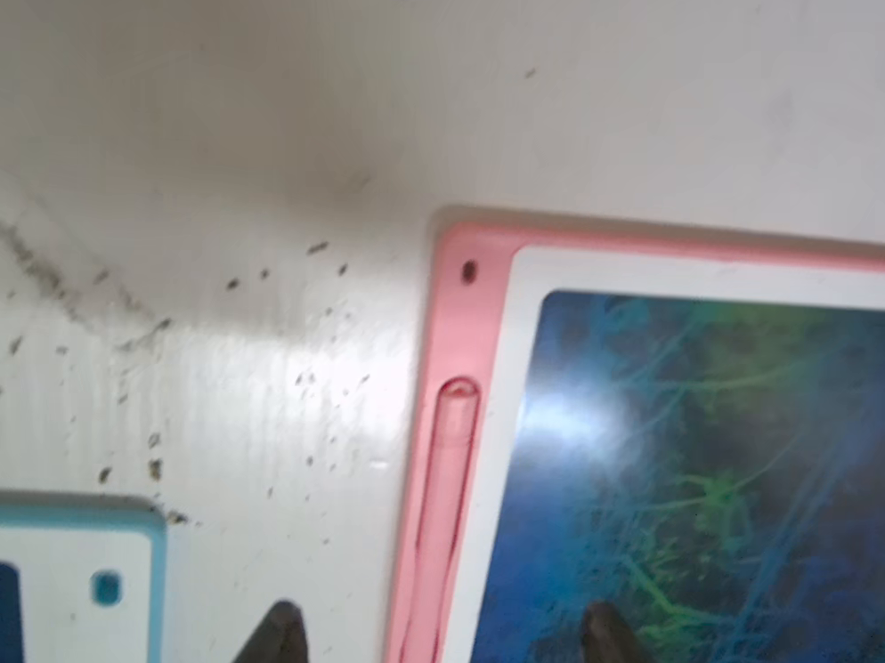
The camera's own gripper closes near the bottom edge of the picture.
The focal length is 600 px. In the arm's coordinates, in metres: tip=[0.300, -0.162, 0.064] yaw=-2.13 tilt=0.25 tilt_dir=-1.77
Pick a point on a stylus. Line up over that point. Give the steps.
Stylus: at (442, 552)
Where the gripper would land: (394, 433)
Offset right in the picture ≈ 0.011 m
Offset up in the picture ≈ -0.034 m
Picture right, in the arm's axes = (cos(yaw), sin(yaw)) = (cos(-2.13), sin(-2.13)) = (-0.531, -0.848)
Picture up, in the arm's axes = (-sin(yaw), cos(yaw)) = (0.848, -0.531)
Move = offset right × picture right + offset up × picture up = 0.011 × (-0.531, -0.848) + (-0.034) × (0.848, -0.531) = (-0.035, 0.009) m
New position = tip + move = (0.300, -0.162) + (-0.035, 0.009) = (0.265, -0.153) m
Distance to move = √((-0.035)² + 0.009²) = 0.036 m
Lined up before the move (within 0.02 m)? 0.036 ≥ 0.02, so no
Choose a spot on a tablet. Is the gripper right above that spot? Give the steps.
Tablet: at (795, 283)
Where the gripper would land: (394, 433)
Offset right in the picture ≈ 0.097 m
Offset up in the picture ≈ 0.032 m
Picture right, in the arm's axes = (cos(yaw), sin(yaw)) = (cos(-2.13), sin(-2.13)) = (-0.531, -0.848)
Picture up, in the arm's axes = (-sin(yaw), cos(yaw)) = (0.848, -0.531)
Move = offset right × picture right + offset up × picture up = 0.097 × (-0.531, -0.848) + 0.032 × (0.848, -0.531) = (-0.024, -0.099) m
New position = tip + move = (0.300, -0.162) + (-0.024, -0.099) = (0.276, -0.261) m
Distance to move = √((-0.024)² + (-0.099)²) = 0.102 m
Lined up (within 0.02 m)? 0.102 ≥ 0.02, so no
